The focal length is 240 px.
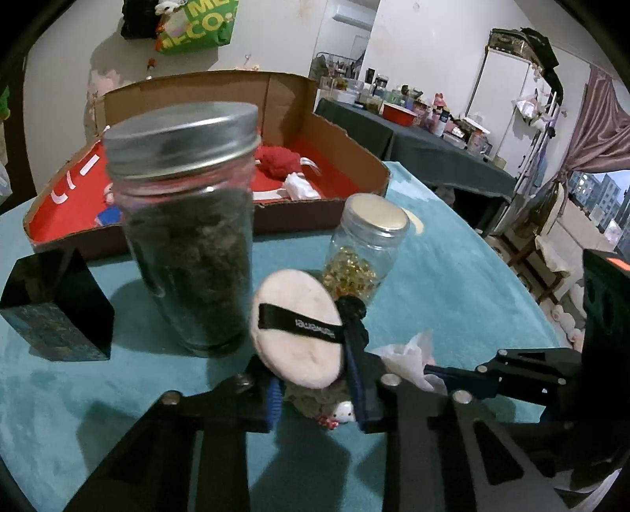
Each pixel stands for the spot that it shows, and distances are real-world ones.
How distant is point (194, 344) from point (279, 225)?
12.2 centimetres

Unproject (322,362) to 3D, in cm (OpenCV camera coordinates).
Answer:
(0.3, 3.5, 9.2)

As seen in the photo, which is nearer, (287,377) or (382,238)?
(287,377)

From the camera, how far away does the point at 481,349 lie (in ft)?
0.550

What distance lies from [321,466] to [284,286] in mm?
98

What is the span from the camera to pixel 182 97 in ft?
0.838

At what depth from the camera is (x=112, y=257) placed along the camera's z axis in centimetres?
15.7

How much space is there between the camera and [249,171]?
76 millimetres

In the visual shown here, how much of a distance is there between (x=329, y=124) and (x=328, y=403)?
12.59 inches

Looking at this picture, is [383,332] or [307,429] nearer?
[307,429]

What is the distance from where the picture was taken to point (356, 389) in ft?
0.261

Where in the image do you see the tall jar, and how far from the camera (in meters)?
(185, 224), 0.066 meters

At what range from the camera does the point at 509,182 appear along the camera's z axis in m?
1.081

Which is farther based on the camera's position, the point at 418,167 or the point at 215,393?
the point at 418,167

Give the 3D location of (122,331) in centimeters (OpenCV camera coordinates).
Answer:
(-13.0, 3.9, 12.1)

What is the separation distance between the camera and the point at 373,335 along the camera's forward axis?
0.163 m

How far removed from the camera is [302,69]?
2.991ft

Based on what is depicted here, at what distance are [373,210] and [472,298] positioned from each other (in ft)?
0.542
